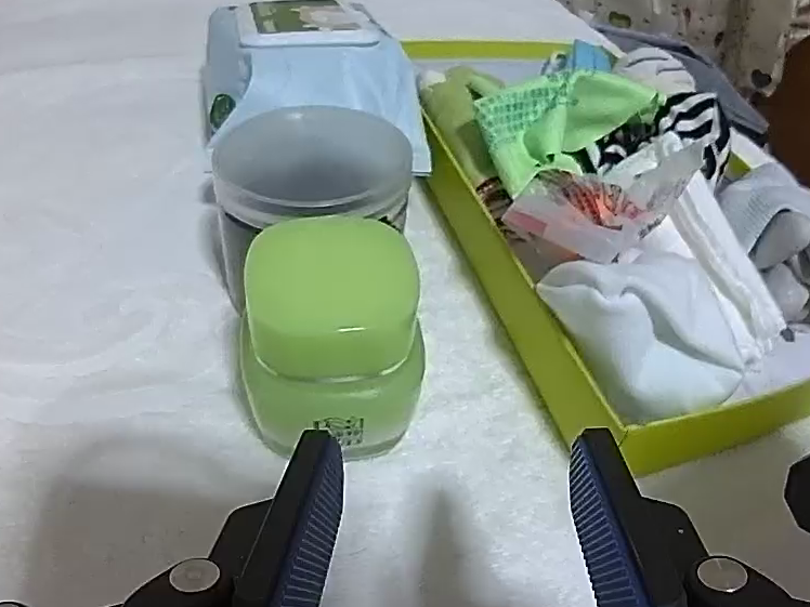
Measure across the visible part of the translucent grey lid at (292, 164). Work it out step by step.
Real size ≈ 6.7 cm
Edges: (213, 173), (410, 153)
Size in the image = sqrt((410 - 213)^2 + (173 - 153)^2) = 198 px
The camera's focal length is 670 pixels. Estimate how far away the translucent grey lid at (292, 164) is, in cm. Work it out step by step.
Distance = focal length * real size / size in the image = 670 * 6.7 / 198 = 22.7 cm
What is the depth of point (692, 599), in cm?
7.3
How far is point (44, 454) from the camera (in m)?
0.178
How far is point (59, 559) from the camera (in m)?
0.153
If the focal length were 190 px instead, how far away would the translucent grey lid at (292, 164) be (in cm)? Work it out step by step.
Distance = focal length * real size / size in the image = 190 * 6.7 / 198 = 6.4 cm
